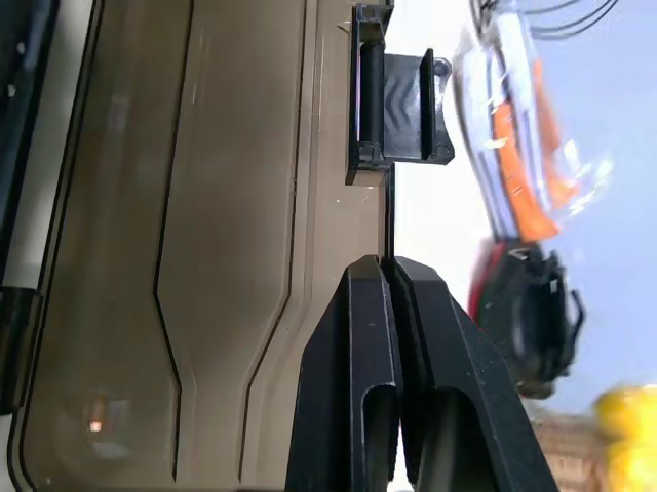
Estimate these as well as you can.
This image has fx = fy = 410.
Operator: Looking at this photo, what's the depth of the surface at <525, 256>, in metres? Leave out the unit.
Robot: 0.391
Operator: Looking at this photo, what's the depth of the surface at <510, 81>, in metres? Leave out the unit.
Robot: 0.395
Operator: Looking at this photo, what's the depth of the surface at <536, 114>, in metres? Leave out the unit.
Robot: 0.410
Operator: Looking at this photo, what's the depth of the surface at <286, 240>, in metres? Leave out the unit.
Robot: 0.158
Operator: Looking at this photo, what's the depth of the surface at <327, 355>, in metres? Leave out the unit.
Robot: 0.065
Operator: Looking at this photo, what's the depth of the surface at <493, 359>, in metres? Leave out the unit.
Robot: 0.064
